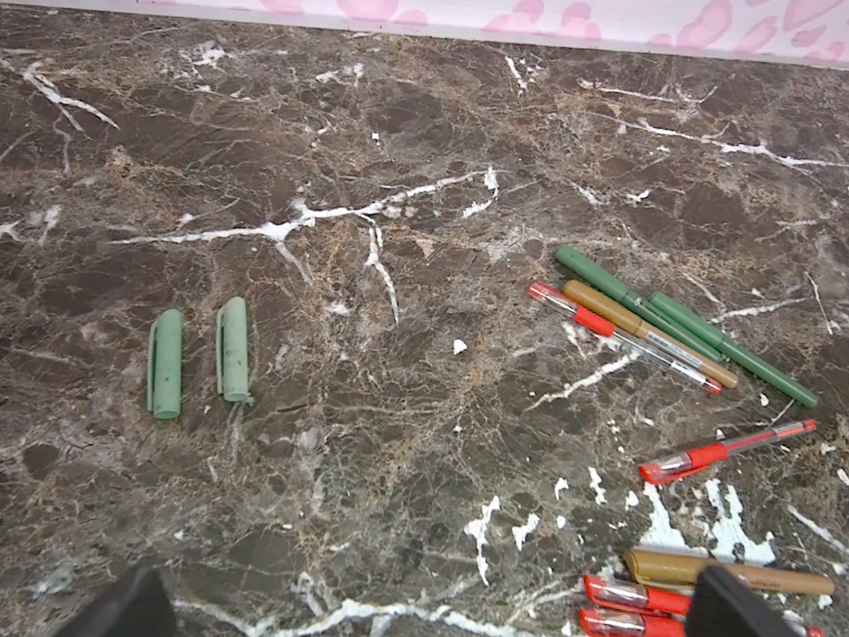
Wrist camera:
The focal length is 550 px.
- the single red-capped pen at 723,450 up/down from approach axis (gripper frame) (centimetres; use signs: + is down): 16.8
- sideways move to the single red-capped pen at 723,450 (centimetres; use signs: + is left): -19.7
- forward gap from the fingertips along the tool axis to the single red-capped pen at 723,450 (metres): 0.213
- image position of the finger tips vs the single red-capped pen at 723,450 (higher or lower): lower
